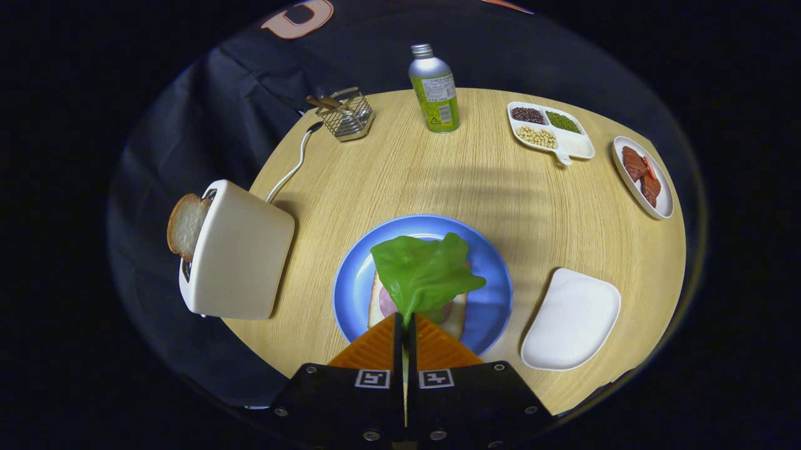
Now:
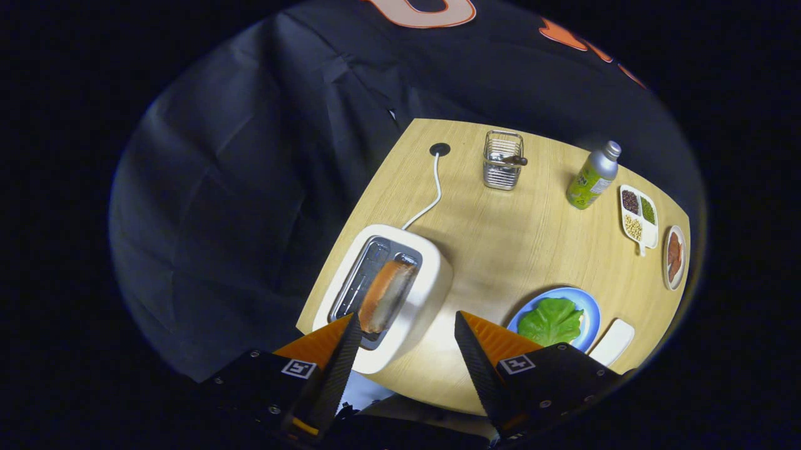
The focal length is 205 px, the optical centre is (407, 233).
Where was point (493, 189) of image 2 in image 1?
[346, 142]
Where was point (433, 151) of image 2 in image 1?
[308, 130]
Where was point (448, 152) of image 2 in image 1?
[321, 127]
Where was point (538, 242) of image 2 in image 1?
[385, 176]
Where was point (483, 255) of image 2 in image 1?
[325, 203]
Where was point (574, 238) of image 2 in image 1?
[436, 162]
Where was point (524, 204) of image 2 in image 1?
[374, 145]
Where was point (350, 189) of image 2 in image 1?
hidden
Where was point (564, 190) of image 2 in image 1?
[423, 121]
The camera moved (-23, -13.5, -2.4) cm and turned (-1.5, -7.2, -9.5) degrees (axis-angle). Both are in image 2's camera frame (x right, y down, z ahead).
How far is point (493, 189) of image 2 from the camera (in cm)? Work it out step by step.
Match in image 1: (346, 142)
Lens distortion: too large to triangulate
Depth by eye ≈ 41.4 cm
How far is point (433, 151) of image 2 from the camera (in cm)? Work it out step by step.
Match in image 1: (308, 130)
Lens distortion: too large to triangulate
Depth by eye ≈ 51.0 cm
